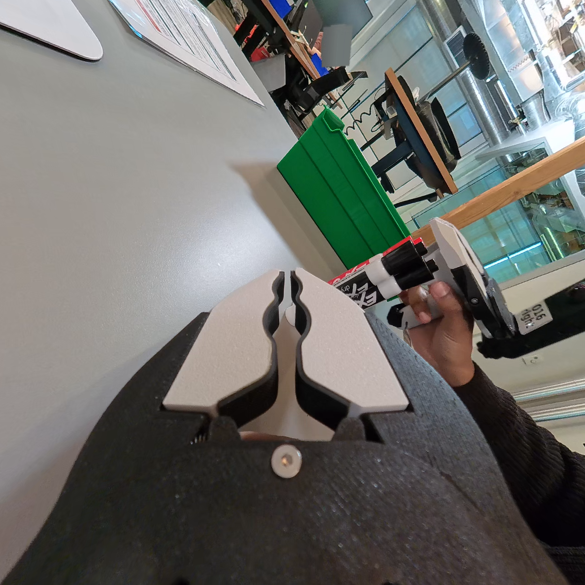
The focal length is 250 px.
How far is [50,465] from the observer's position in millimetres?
81

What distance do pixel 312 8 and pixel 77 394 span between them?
14.109 ft

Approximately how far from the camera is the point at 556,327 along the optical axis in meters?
0.244

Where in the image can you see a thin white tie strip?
[290,312]

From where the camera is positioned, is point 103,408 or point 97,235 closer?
point 103,408

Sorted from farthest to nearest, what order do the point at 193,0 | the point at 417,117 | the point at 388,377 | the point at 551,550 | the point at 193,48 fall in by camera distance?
the point at 417,117 > the point at 193,0 > the point at 193,48 > the point at 551,550 > the point at 388,377

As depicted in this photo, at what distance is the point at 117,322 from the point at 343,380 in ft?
0.349

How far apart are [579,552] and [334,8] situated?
695.5 centimetres

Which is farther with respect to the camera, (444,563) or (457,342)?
(457,342)

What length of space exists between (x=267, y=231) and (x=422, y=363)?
0.222m

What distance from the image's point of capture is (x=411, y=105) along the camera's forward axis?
4.347ft

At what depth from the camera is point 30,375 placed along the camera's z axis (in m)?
0.087

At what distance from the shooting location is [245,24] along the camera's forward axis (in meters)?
2.290

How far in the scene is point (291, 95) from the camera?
2935 millimetres

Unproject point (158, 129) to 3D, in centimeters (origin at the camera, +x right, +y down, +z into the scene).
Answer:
(-11.0, -13.4, 20.4)

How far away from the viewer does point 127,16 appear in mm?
236

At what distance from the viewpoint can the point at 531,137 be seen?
343.1cm

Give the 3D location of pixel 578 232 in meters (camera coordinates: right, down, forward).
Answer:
(4.594, -0.953, 4.021)
